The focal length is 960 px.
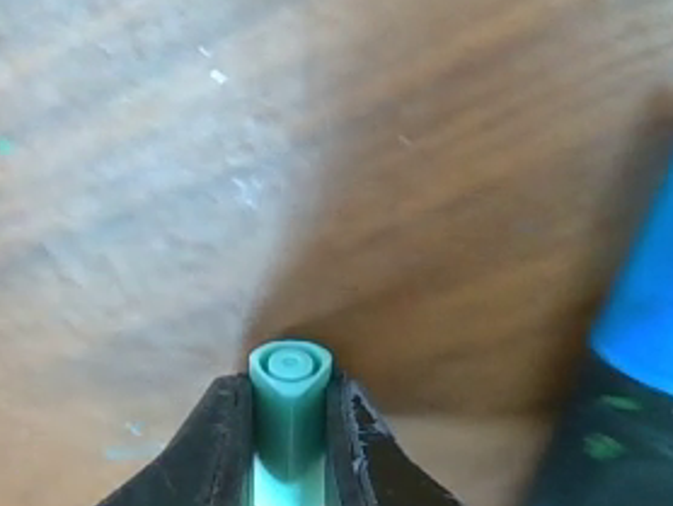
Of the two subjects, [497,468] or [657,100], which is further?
[497,468]

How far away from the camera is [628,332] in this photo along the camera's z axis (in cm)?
12.4

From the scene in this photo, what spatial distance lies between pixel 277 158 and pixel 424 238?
0.024 metres

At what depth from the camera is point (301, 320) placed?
147 millimetres

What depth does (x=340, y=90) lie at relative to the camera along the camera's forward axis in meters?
0.129

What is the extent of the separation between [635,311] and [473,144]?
3.0cm

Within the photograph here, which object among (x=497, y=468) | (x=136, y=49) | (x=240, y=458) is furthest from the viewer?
(x=497, y=468)

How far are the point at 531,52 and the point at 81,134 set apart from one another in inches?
2.54

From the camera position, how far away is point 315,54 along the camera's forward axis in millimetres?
127

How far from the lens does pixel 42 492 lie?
17.4 centimetres

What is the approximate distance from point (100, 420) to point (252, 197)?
0.053 m

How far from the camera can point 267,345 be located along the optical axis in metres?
0.145

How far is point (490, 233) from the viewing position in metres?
0.135

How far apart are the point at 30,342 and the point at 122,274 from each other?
0.023m

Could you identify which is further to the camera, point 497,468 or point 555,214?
point 497,468

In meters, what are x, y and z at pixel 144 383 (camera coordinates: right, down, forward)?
(-0.032, 0.022, 0.158)

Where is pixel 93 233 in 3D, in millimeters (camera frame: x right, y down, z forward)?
(-38, -3, 146)

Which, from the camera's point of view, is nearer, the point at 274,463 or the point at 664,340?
the point at 664,340

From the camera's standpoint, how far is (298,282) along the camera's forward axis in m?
0.144

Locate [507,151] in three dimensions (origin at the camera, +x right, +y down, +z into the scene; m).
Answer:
(0.023, -0.013, 0.129)

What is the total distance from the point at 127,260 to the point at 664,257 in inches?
3.07

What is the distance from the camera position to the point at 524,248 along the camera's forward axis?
0.443ft

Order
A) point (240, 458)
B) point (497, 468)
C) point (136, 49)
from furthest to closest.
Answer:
point (497, 468)
point (136, 49)
point (240, 458)
